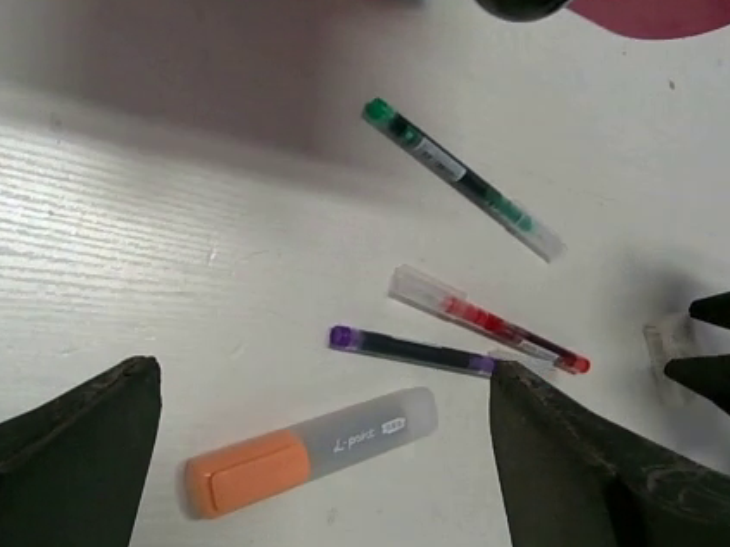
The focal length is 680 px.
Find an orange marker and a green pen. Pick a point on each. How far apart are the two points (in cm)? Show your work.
Orange marker: at (233, 477), depth ~ 25.2 cm
Green pen: at (380, 114), depth ~ 31.2 cm
Offset across the image ~ 16.2 cm
Depth offset = 31.2 - 25.2 = 6.0 cm
Total distance = sqrt(offset across the image**2 + depth offset**2) = sqrt(16.2**2 + 6.0**2) = 17.3 cm
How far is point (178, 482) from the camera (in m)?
0.255
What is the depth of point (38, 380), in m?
0.230
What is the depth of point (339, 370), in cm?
29.8
